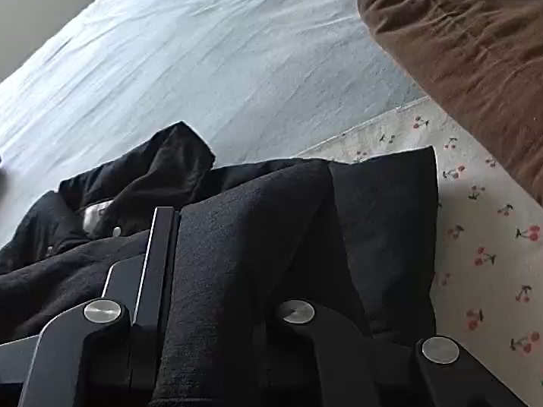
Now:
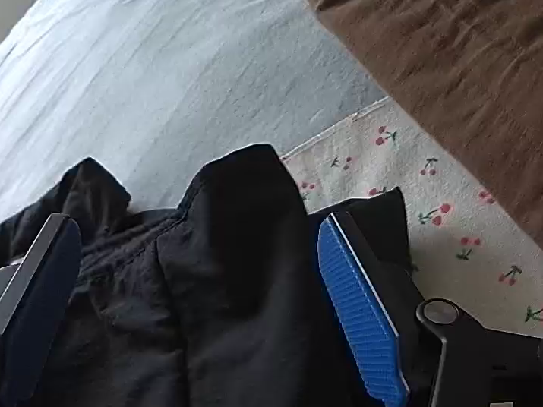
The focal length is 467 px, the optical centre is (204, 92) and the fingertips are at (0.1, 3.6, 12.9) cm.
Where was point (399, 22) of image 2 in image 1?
[438, 44]
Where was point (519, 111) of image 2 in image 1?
[514, 100]
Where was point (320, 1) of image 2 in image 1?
[379, 26]
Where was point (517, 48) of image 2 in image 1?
[517, 64]
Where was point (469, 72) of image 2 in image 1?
[484, 78]
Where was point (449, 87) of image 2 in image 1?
[470, 87]
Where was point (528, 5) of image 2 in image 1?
[528, 39]
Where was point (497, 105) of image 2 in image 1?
[500, 98]
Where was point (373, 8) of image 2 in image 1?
[420, 33]
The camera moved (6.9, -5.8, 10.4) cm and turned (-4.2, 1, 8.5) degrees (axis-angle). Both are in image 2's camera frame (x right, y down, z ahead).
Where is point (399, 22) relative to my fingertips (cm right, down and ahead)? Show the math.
In image 1: (438, 44)
Lens distortion: too large to triangulate
Estimated depth ~ 27.2 cm
Right of the camera ~ 12.2 cm
Down from the camera ~ -4.4 cm
Offset = (right, down, depth) - fingertips = (12.2, -4.4, 27.2) - (0.1, 3.6, 12.9) = (12.1, -8.0, 14.3) cm
Between the fingers? no
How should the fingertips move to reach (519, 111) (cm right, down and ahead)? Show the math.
In image 1: (514, 100)
Lens distortion: too large to triangulate
Estimated depth ~ 18.7 cm
Right of the camera ~ 15.1 cm
Down from the camera ~ 0.9 cm
Offset = (right, down, depth) - fingertips = (15.1, 0.9, 18.7) - (0.1, 3.6, 12.9) = (15.0, -2.7, 5.8) cm
Between the fingers? no
